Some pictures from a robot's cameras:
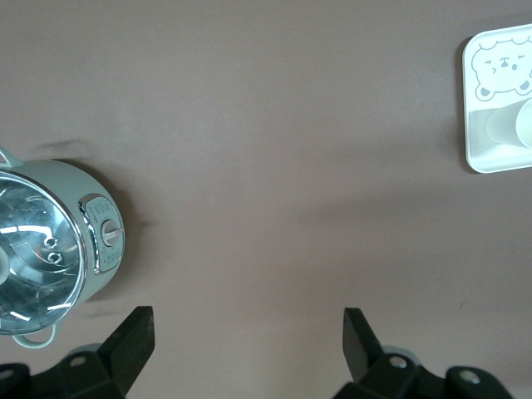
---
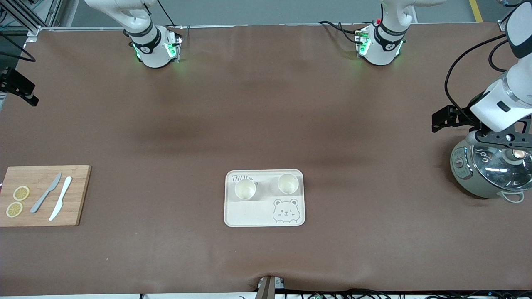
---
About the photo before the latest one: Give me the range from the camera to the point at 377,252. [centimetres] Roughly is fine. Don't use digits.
Fifty-seven centimetres.
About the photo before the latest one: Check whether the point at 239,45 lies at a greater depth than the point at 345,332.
Yes.
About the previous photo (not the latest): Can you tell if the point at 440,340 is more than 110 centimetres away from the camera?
No.
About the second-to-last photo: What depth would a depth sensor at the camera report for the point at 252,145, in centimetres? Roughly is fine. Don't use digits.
Fifty-four centimetres.
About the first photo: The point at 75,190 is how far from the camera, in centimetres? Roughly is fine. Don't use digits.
Forty-six centimetres.
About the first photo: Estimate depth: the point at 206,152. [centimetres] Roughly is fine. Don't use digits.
Fifty-four centimetres.
